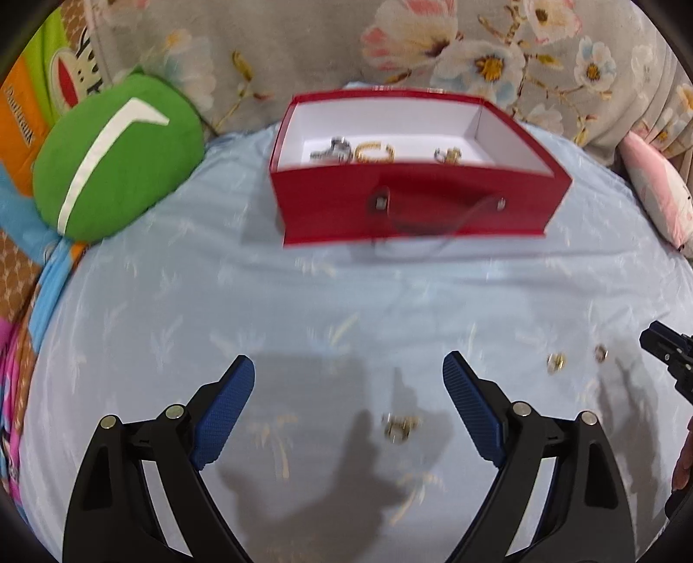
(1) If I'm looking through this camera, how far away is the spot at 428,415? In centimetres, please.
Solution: About 16.2 centimeters
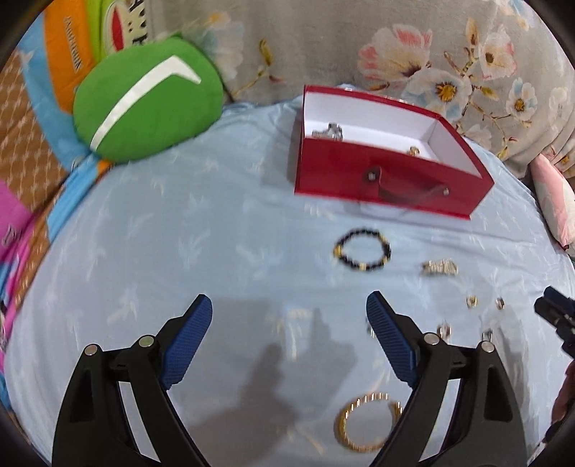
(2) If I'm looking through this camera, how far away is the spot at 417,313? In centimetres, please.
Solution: About 19.6 centimeters
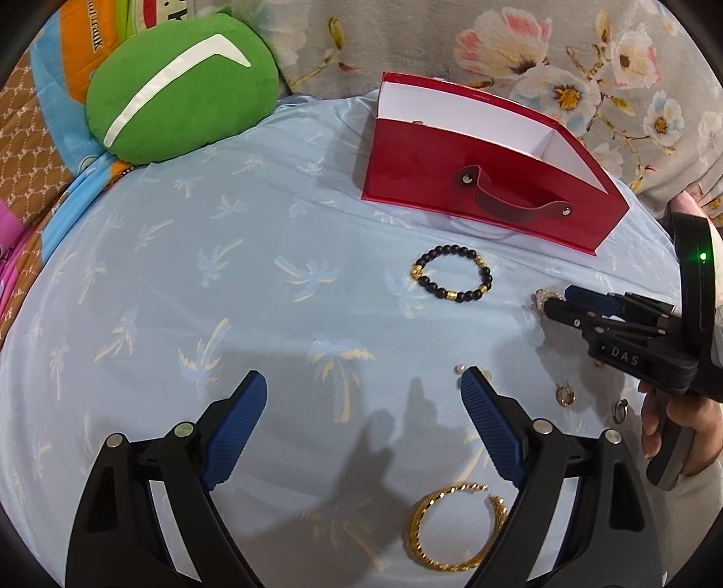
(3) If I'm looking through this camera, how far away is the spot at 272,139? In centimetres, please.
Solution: About 35.0 centimeters
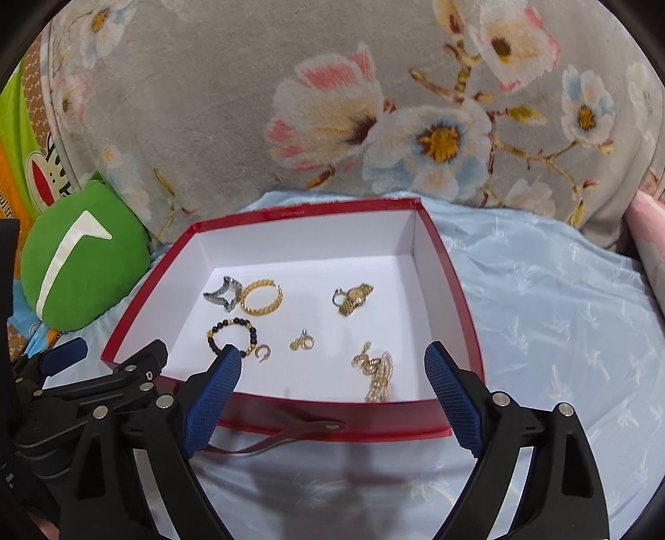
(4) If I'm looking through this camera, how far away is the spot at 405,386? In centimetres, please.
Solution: About 21.8 centimeters
